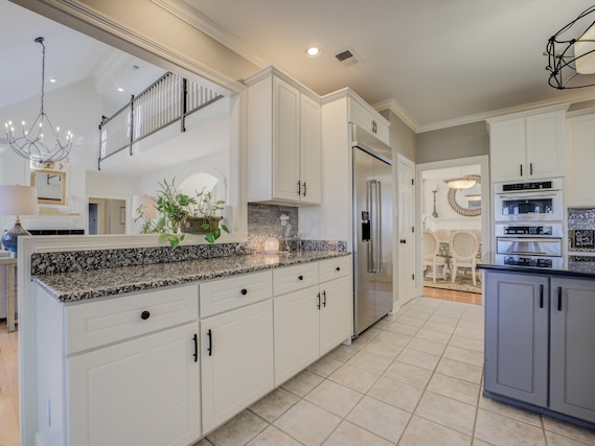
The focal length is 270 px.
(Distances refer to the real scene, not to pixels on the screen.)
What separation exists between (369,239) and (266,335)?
63.6 inches

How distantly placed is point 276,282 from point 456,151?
154 inches

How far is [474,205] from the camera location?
7.34 m

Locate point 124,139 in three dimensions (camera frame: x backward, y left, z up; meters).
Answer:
(-5.18, 3.37, 1.63)

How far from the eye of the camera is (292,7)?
79.5 inches

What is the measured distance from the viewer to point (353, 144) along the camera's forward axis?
270 cm

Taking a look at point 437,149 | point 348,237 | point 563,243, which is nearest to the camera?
point 348,237

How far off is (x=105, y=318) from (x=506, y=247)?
4.22 meters

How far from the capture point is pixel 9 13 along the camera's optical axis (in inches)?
96.1

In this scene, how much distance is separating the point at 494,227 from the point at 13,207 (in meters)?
5.56

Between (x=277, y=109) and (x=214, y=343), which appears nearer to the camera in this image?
(x=214, y=343)

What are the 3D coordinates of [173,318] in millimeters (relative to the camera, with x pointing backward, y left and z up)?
(-1203, 560, -427)

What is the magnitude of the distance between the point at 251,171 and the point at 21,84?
4.79 m

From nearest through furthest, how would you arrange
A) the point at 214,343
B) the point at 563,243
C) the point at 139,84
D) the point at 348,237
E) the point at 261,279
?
the point at 214,343
the point at 261,279
the point at 348,237
the point at 563,243
the point at 139,84

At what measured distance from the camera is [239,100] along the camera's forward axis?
2357 mm

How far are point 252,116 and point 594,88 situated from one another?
165 inches

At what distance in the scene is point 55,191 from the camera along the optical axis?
17.0 feet

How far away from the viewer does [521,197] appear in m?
3.46

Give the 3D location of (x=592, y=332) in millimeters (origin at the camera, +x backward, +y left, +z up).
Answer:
(-1547, -1571, -587)

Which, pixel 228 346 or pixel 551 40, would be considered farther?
pixel 551 40

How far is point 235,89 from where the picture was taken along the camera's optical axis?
2309mm

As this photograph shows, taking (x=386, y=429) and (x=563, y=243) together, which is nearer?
(x=386, y=429)

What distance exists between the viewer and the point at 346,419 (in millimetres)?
1646
